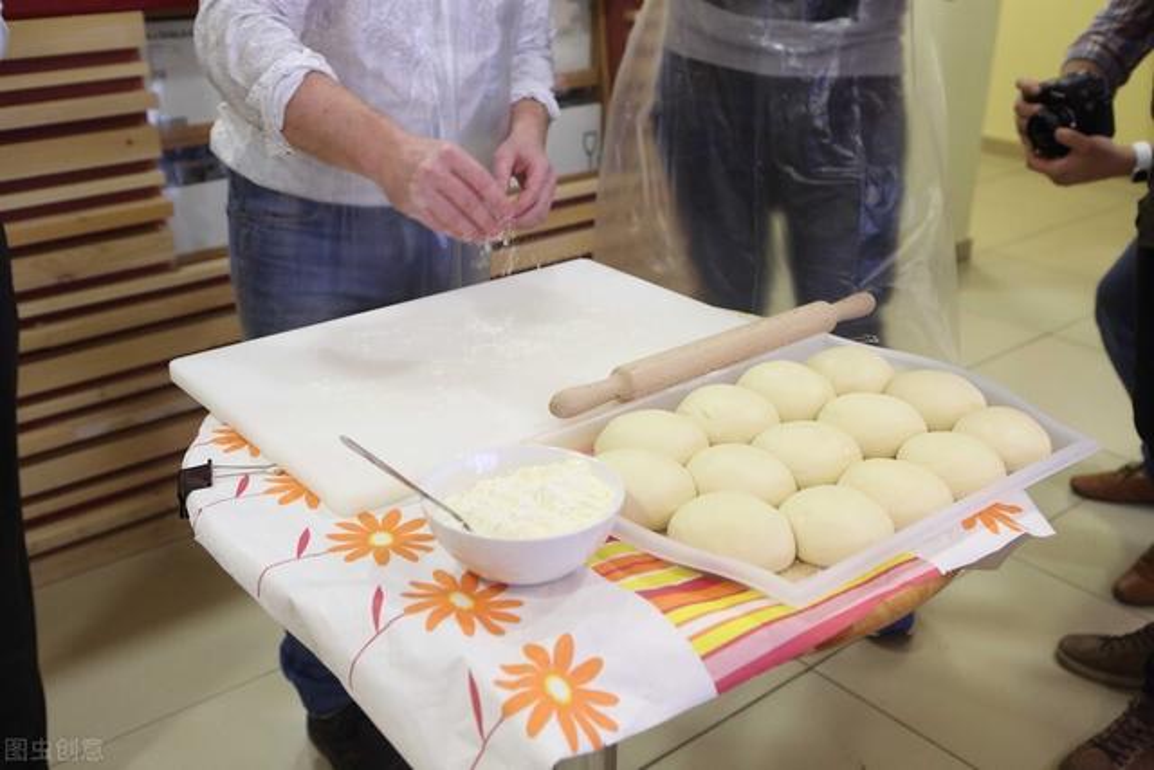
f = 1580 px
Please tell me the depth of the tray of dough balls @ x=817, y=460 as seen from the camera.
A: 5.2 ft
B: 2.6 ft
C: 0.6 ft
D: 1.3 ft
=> A
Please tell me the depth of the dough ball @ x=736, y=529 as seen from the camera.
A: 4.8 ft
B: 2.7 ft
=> A
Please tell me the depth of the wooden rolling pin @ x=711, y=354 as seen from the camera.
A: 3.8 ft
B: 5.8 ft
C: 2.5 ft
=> B
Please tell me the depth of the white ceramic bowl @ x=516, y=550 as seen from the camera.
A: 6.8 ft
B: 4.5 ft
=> B
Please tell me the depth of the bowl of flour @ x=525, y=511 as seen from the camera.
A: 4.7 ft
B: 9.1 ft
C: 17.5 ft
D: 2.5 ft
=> A
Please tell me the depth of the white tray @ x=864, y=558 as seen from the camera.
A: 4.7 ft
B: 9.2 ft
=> A
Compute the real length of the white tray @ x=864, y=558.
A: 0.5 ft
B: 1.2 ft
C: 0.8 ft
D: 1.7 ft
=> D
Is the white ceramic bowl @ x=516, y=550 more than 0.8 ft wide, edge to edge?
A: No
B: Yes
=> A
